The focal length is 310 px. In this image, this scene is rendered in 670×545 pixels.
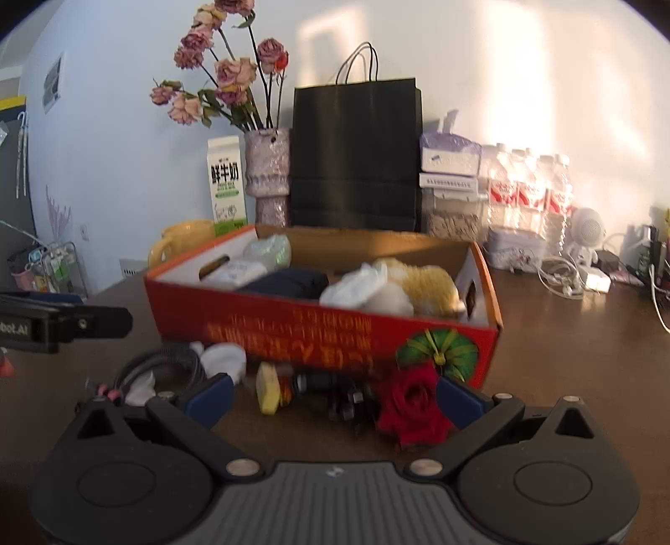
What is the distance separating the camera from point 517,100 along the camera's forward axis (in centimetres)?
44.7

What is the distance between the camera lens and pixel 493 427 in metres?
0.069

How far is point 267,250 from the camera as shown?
0.407m

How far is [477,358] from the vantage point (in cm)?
19.5

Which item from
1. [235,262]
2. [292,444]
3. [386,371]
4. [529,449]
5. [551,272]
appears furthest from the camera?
[551,272]

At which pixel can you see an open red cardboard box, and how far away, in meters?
(318, 331), 0.227 meters

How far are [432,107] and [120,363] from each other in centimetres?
67.4

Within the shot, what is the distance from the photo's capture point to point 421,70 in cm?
49.3

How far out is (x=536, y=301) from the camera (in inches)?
14.59

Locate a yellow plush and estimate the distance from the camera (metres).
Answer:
(423, 285), 0.303 metres

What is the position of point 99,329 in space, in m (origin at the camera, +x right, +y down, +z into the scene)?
(-0.137, 0.015, 0.142)

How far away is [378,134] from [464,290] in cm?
33.3

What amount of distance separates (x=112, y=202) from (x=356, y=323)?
1.318m

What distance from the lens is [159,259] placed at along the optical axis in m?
0.411

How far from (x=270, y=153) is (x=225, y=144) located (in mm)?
106

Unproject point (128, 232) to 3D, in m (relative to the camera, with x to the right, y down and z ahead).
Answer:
(-0.838, -0.281, 1.034)

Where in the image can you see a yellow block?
(268, 388)

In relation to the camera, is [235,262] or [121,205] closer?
[235,262]

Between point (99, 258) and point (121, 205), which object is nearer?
point (121, 205)

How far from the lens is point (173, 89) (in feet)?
1.723
